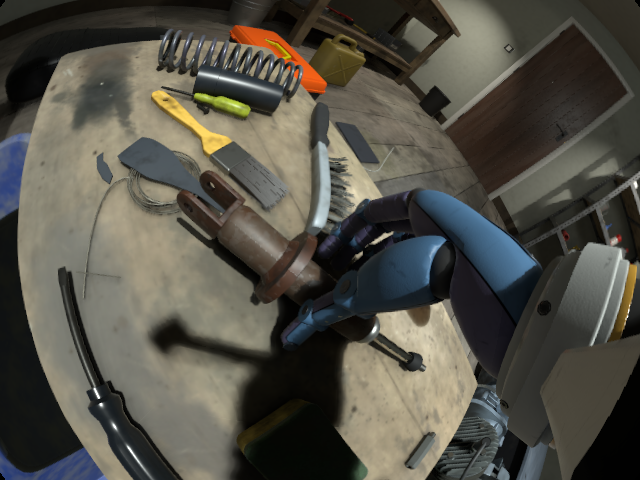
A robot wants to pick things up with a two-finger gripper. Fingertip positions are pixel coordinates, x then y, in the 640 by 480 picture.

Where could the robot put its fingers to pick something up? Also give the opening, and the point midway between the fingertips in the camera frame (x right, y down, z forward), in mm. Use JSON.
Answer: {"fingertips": [[401, 474], [433, 424]], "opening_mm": 78, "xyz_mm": [116, 246, 187]}

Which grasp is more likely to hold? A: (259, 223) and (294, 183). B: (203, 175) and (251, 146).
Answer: B

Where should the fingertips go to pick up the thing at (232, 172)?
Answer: [[202, 172], [242, 141]]

